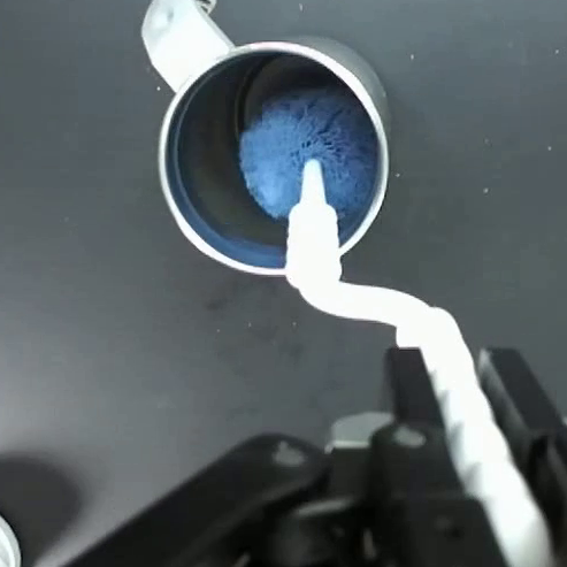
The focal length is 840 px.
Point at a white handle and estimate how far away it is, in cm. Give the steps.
Position in the image: (184, 38)
Opposite edges: (149, 54), (213, 7)
Size in the image = √((213 − 149)² + (54 − 7)²) = 79 px
Physical size ≈ 4.9 cm
Distance = focal length × physical size / size in the image = 840 × 4.9 / 79 = 52.1 cm
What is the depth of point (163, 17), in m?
0.52
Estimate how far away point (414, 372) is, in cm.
15.5
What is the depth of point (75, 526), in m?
0.64
